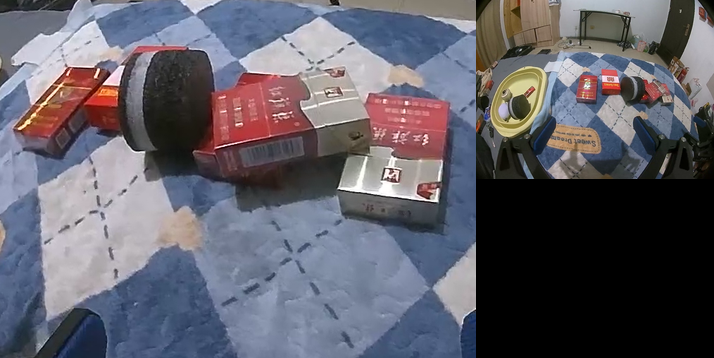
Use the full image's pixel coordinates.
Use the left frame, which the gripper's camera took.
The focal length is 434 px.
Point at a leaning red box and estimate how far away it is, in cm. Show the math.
Location: (285, 127)
Endpoints: (210, 135), (363, 98)
Size in the image = √((363 − 210)² + (135 − 98)²) = 157 px
Physical size ≈ 8.9 cm
Distance from the camera = focal length × physical size / size in the image = 434 × 8.9 / 157 = 24.6 cm
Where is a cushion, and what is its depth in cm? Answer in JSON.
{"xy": [169, 109], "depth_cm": 25.2}
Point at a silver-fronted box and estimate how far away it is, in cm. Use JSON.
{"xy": [399, 162], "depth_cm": 23.8}
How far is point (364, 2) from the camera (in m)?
1.616
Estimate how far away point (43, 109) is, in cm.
33.3
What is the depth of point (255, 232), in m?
0.246
